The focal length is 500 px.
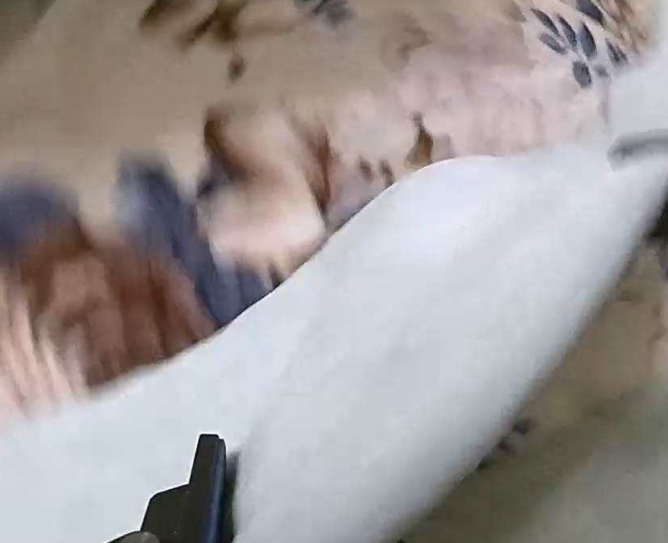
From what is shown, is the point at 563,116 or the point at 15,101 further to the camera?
the point at 563,116

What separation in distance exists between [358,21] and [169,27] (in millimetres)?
128

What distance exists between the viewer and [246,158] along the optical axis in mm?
276

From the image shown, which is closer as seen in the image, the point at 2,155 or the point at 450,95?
the point at 2,155

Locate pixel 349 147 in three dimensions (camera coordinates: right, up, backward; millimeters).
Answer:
(11, 75, -292)

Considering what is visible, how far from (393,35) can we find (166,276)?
0.226 metres

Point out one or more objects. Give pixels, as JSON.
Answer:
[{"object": "white fleece pants", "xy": [407, 337]}]

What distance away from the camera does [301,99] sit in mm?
291

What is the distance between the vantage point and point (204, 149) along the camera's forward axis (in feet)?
0.891

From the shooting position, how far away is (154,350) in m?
0.244

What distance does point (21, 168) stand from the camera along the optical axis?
24.0cm

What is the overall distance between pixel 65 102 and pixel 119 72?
3.8 cm

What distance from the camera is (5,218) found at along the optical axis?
0.764ft

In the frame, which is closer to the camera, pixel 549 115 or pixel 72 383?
pixel 72 383

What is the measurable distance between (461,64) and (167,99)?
20.6 cm

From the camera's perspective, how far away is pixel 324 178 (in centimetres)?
28.4

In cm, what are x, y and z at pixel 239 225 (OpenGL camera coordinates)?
(-5.2, 2.6, -26.8)

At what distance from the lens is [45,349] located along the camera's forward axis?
22.7 centimetres
